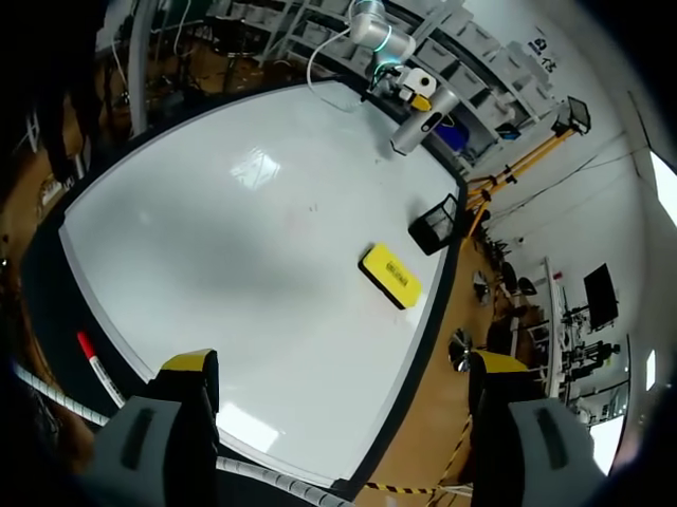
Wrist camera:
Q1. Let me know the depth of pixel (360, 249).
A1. 35.9 cm

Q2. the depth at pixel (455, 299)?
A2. 169.9 cm

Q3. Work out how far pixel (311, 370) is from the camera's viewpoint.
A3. 25.1 cm

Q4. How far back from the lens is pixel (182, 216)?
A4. 23.9 cm

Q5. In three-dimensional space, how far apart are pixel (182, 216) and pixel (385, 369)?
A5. 36.1 cm

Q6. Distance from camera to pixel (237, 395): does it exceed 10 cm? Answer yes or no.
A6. Yes

